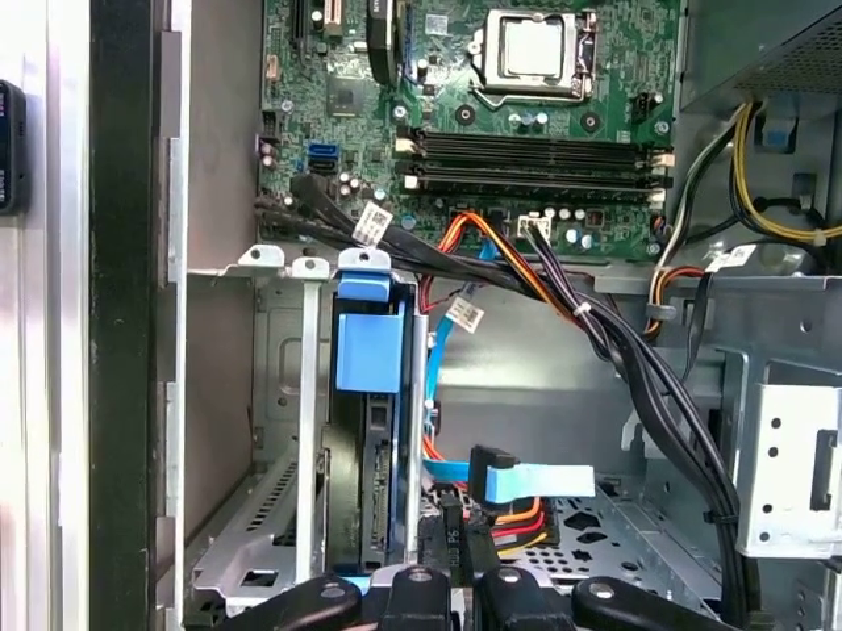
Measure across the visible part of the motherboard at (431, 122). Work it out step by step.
Actual size ≈ 24.2 cm
Edge pixels: (262, 116), (672, 132)
Size in the image = √((672 − 262)² + (132 − 116)²) = 410 px
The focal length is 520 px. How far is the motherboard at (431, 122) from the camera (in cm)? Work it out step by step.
Depth = focal length × actual size / size in the image = 520 × 24.2 / 410 = 30.7 cm
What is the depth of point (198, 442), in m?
0.233
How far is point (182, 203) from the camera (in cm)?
16.0
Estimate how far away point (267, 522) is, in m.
0.233
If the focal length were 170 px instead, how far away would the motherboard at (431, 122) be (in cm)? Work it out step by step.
Depth = focal length × actual size / size in the image = 170 × 24.2 / 410 = 10.0 cm
